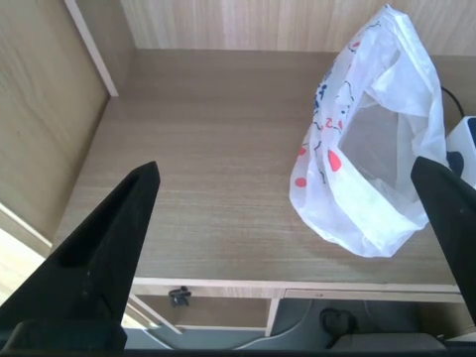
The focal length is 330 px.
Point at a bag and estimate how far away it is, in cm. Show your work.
Pixel: (376, 128)
Edges: (314, 112), (445, 151)
Span in pixels = sqrt((445 - 314)^2 + (151 - 112)^2) = 137 px
Real span ≈ 20.1 cm
Depth = focal length * real span / span in pixels = 330 * 20.1 / 137 = 48.4 cm
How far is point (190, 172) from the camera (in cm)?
49.0
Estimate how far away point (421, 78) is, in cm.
49.0
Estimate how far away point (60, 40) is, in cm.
45.0
